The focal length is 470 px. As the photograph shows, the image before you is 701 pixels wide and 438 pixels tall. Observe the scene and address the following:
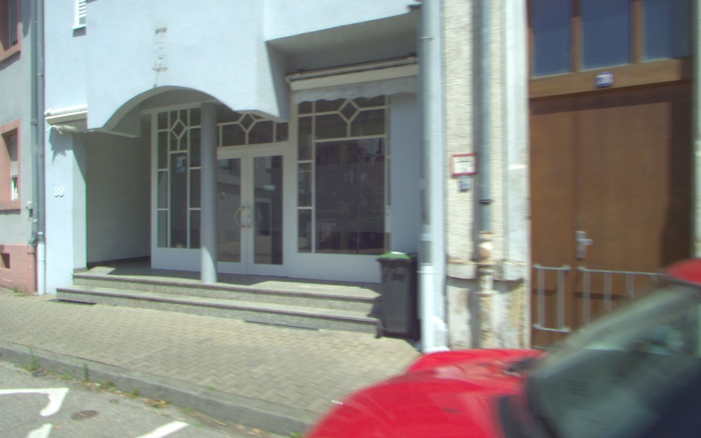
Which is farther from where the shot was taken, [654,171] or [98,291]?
[98,291]

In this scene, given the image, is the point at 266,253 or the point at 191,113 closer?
the point at 191,113

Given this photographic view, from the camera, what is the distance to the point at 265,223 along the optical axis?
25.4ft

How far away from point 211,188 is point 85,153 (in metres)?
3.01

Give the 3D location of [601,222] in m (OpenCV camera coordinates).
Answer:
(2.27, 0.03, 4.41)

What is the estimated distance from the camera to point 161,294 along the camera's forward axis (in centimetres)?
696

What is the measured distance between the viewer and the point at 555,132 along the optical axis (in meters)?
4.57

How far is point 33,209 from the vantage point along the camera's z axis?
332 inches

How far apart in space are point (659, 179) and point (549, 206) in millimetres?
892

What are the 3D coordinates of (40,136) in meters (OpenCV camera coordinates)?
(-5.52, -1.40, 8.01)

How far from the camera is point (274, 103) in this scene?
5834 mm

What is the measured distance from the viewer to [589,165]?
14.6 feet

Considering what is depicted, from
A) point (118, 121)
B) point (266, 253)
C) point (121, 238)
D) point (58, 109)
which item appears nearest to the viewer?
point (118, 121)

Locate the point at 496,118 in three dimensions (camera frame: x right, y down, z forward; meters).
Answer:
(1.42, -0.94, 4.66)

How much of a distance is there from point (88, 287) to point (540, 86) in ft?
23.6

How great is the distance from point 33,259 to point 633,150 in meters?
9.19

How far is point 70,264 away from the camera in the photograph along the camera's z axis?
792cm

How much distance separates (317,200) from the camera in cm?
731

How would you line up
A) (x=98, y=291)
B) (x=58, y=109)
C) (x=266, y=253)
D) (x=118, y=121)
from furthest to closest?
(x=266, y=253), (x=58, y=109), (x=98, y=291), (x=118, y=121)

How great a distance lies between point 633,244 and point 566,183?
75 cm

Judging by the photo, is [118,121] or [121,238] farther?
[121,238]

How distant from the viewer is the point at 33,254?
814 centimetres

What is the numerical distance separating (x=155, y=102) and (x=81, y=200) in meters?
2.39
